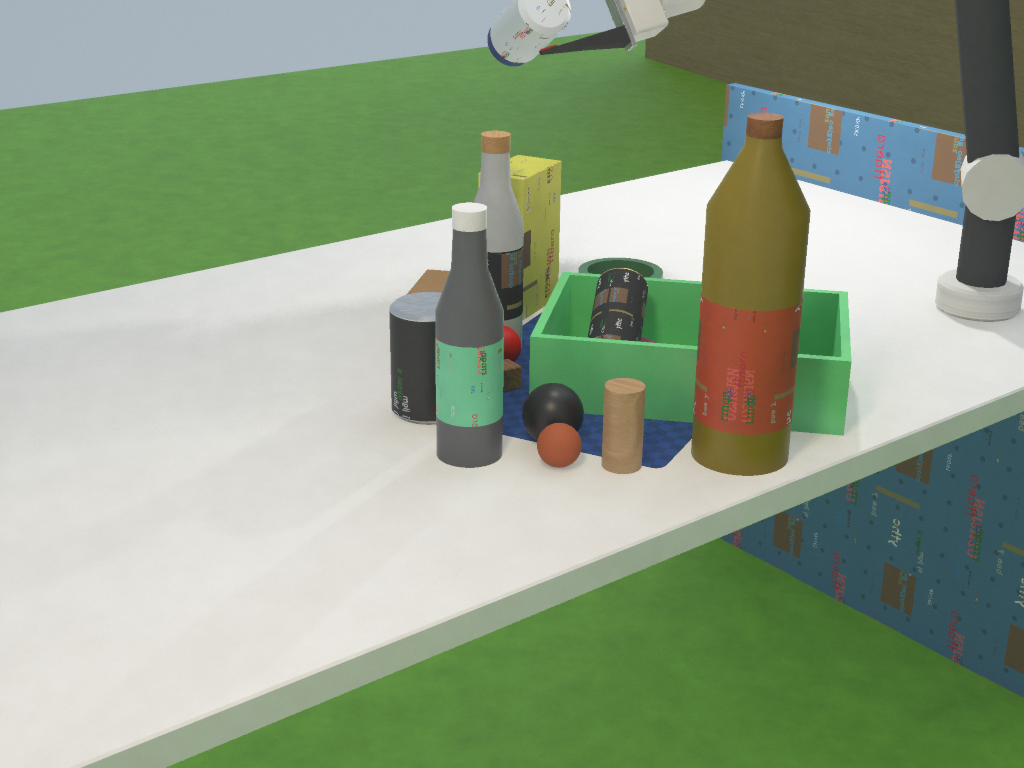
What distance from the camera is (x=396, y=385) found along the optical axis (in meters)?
1.420

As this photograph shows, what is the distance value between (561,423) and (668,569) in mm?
1210

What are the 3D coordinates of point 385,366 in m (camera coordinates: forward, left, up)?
(1.558, 0.131, 0.018)

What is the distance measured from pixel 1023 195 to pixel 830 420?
42.7 cm

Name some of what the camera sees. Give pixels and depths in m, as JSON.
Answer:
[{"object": "ball", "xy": [559, 445], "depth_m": 1.317}, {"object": "jar", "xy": [526, 29], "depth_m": 1.699}]

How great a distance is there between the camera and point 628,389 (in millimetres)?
1307

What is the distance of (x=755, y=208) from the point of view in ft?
4.075

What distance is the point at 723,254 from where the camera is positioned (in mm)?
1265

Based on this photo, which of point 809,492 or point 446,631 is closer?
point 446,631

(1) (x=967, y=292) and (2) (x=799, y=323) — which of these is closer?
(2) (x=799, y=323)

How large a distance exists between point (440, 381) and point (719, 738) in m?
0.956

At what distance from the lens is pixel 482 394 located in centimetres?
131.4

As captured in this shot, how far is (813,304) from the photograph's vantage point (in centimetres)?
156.6

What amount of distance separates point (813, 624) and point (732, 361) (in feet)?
3.784

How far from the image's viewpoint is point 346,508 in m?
1.264

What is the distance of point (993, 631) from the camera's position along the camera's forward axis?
217.6 cm

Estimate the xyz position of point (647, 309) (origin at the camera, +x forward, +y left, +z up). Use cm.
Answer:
(160.2, -14.4, 7.9)

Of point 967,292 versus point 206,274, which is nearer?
point 967,292
